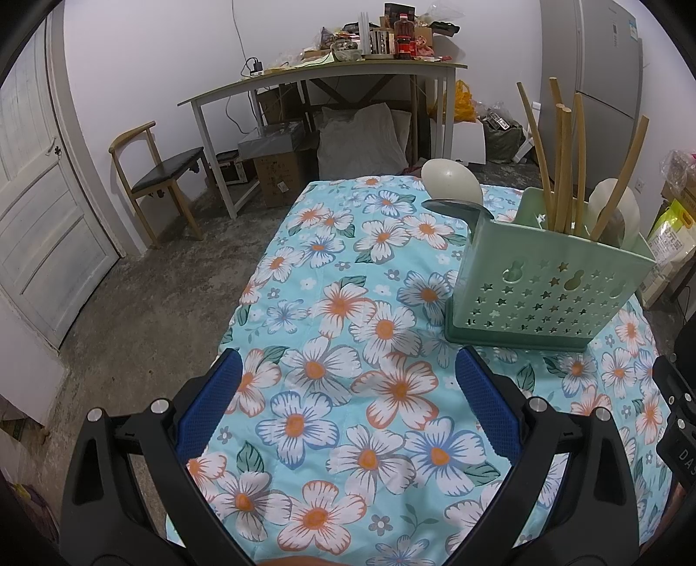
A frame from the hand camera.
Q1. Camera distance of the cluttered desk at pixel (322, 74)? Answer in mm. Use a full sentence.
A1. The cluttered desk at pixel (322, 74) appears at a camera distance of 760 mm.

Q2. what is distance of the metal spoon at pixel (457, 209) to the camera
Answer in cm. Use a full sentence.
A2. The estimated depth of the metal spoon at pixel (457, 209) from the camera is 16.3 cm.

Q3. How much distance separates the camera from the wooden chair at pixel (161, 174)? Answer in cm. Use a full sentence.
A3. In camera coordinates, the wooden chair at pixel (161, 174) has a depth of 105.1 cm.

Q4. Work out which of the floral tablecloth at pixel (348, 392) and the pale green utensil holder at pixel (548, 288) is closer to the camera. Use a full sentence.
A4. Between the pale green utensil holder at pixel (548, 288) and the floral tablecloth at pixel (348, 392), the nearer to the camera turns out to be the pale green utensil holder.

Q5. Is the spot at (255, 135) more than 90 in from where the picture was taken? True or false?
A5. False.

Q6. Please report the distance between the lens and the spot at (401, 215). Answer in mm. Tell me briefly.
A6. The depth of the spot at (401, 215) is 360 mm.

